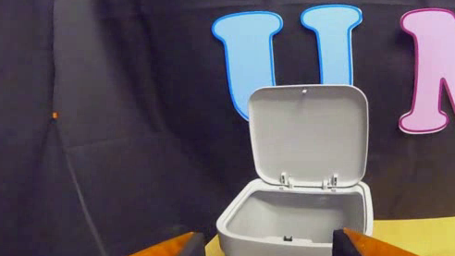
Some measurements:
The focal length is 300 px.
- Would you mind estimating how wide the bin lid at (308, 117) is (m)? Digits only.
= 0.194
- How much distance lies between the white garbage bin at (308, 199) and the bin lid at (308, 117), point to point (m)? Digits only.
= 0.178
